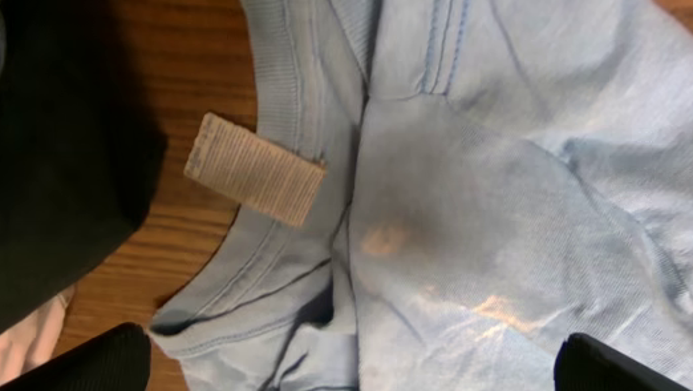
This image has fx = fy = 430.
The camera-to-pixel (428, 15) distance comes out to 136 mm.
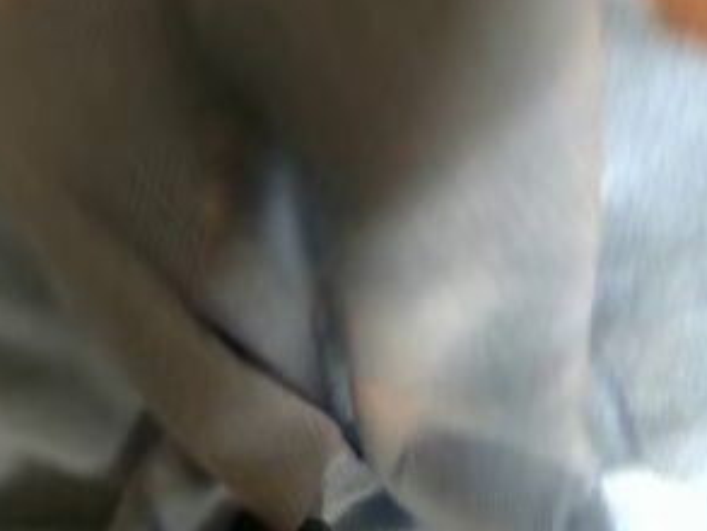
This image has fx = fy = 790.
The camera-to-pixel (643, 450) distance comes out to 110 mm.
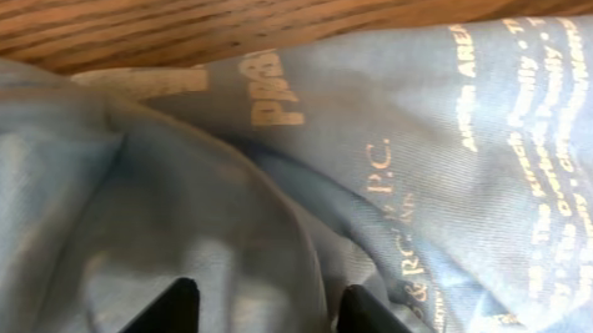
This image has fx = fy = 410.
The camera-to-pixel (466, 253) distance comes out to 116 mm.
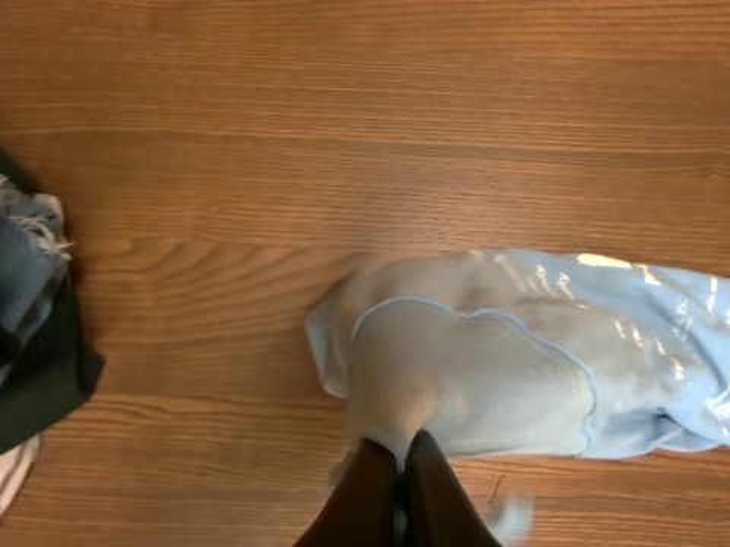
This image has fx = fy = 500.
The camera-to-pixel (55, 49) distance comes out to 418 mm.
